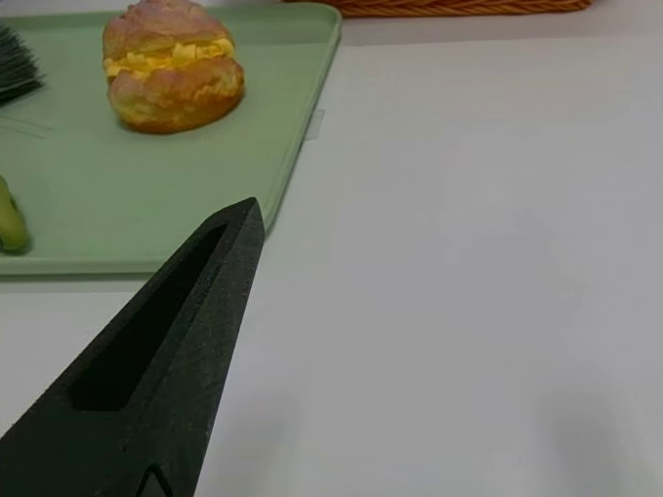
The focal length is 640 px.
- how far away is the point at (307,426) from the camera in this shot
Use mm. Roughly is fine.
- 212 millimetres.
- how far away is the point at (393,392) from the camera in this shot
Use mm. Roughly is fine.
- 214 millimetres.
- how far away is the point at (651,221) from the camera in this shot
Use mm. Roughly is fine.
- 250 millimetres.
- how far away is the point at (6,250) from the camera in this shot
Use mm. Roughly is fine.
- 310 millimetres.
